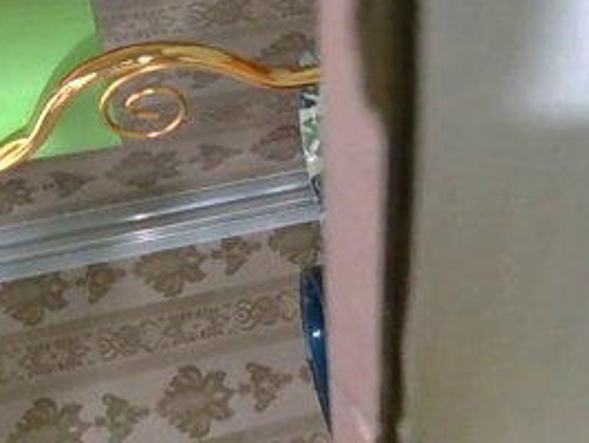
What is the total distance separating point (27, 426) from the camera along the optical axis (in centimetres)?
80.6

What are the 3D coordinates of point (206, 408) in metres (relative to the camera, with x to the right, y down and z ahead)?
(-0.081, 0.174, 0.819)

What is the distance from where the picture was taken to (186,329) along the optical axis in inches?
33.46

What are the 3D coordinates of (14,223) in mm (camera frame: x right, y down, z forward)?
(-267, 1, 840)

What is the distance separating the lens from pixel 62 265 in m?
0.86

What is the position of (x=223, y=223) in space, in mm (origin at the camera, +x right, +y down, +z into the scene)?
(-70, 1, 879)

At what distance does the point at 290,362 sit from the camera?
0.84 metres

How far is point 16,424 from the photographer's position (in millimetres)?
807

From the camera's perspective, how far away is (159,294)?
0.86m

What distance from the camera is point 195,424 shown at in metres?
0.81

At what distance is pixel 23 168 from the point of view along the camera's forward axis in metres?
0.76

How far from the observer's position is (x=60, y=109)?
0.34 metres
